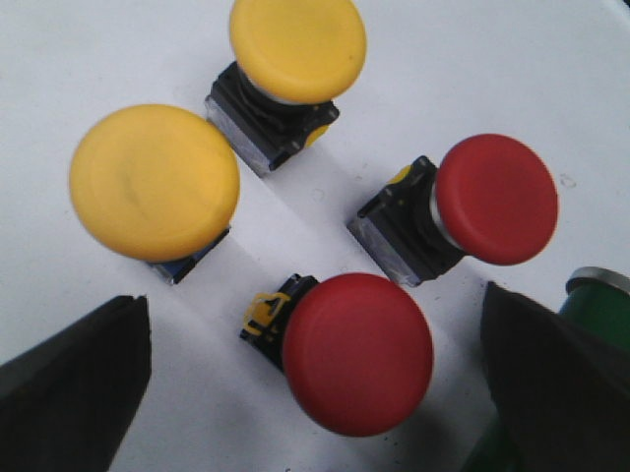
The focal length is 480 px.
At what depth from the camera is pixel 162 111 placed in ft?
0.384

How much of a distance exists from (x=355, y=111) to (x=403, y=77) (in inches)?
1.23

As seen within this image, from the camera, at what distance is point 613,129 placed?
0.837 feet

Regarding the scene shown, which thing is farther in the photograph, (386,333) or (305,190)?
(305,190)

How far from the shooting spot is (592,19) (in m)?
0.268

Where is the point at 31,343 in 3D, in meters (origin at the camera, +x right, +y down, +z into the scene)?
(-0.096, 0.044, 0.164)

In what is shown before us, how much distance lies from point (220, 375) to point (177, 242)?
0.276 ft

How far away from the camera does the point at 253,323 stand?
0.498 feet

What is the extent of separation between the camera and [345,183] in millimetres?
207

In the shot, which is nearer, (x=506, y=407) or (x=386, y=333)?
(x=506, y=407)

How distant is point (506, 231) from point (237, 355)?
0.106 metres

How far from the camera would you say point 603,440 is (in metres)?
0.072

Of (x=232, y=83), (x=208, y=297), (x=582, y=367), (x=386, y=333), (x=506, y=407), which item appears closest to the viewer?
(x=582, y=367)

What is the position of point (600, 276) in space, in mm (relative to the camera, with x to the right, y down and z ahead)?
(90, 20, 154)

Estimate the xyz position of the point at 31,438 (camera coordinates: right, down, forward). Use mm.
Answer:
(-39, 31, 67)

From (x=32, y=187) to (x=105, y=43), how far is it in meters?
0.063

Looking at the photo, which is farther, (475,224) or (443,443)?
(443,443)

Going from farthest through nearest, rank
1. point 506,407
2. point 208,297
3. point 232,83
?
1. point 208,297
2. point 232,83
3. point 506,407

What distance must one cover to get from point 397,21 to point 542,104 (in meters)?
0.085

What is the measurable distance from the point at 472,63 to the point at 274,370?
0.565ft

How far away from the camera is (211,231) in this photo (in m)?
0.116

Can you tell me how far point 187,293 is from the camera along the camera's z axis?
18.1cm

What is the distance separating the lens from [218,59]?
7.99 inches
